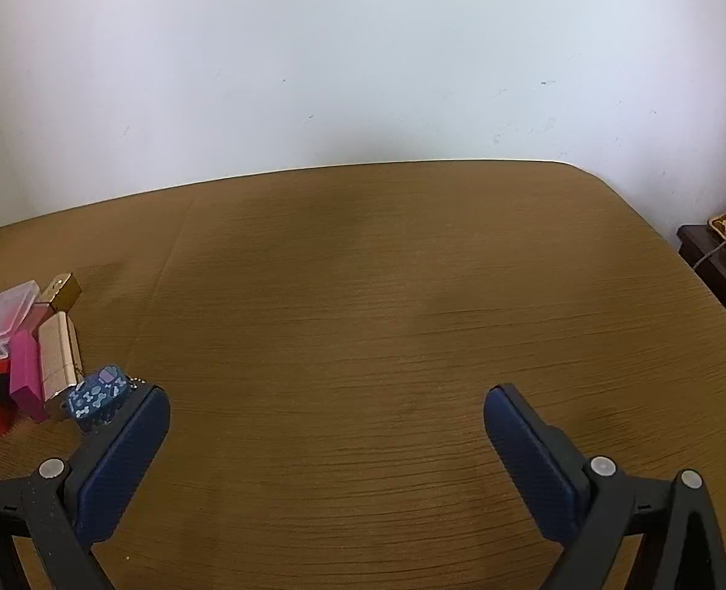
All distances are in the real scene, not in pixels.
The spot at (x=70, y=279) and the spot at (x=342, y=311) are twenty-three centimetres apart.
The spot at (x=572, y=464) and the spot at (x=563, y=400) are twelve centimetres apart.
The spot at (x=43, y=269) and the spot at (x=167, y=54) are twenty-eight centimetres apart.
With the spot at (x=572, y=464) set to zero depth, the spot at (x=167, y=54) sits at twenty-five centimetres.
Measured from the camera, the spot at (x=43, y=269) is twenty-eight centimetres away.
